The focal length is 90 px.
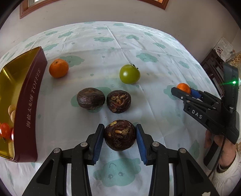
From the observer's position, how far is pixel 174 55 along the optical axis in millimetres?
315

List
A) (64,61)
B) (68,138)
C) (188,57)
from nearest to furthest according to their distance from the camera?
(68,138) → (64,61) → (188,57)

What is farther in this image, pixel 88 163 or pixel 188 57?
pixel 188 57

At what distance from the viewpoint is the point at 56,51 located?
0.201m

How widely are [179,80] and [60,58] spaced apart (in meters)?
0.326

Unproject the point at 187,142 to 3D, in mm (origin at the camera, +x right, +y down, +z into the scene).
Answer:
(134, 87, 137)

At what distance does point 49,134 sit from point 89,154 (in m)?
0.089

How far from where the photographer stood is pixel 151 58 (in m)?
0.249

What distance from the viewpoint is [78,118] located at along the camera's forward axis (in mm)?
128

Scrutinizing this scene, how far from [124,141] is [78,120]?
0.075 meters

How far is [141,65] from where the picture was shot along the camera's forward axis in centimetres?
22.0

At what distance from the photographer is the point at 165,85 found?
201 millimetres

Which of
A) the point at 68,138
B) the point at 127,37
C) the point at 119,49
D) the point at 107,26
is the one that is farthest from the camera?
the point at 107,26

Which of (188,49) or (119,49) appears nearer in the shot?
(119,49)

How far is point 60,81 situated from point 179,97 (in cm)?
24.1

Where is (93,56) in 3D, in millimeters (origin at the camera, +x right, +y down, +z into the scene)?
(-65, -101, 205)

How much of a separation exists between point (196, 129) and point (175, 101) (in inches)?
3.48

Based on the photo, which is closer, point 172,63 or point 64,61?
point 64,61

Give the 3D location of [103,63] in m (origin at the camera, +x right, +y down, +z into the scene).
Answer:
(-0.038, -0.078, 0.197)

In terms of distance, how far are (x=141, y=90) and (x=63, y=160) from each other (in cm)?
16.6

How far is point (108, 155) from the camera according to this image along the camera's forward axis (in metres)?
0.109

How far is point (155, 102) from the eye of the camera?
0.169m

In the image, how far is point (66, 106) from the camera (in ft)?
0.434
